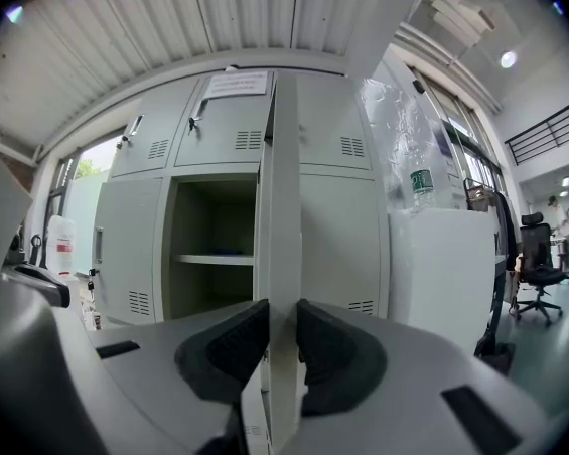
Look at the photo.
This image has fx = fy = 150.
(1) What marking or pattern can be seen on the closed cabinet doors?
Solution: They have small groups of dark horizontal vent slots.
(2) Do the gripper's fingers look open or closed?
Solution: Nearly closed, around a door edge
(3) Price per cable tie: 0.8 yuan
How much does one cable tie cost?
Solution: One cable tie costs 0.8 yuan.
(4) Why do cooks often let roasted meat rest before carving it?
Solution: Resting helps the meat hold on to its juices when it is cut.
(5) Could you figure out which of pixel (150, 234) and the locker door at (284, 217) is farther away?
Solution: pixel (150, 234)
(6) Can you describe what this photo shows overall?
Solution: A wide-angle view looks up at a light grey metal locker cabinet, with one compartment open to show shelves inside. A gripper with dark fingertips is at the bottom, in front of the edge of an open door. There are windows on both sides and an office chair on the right.
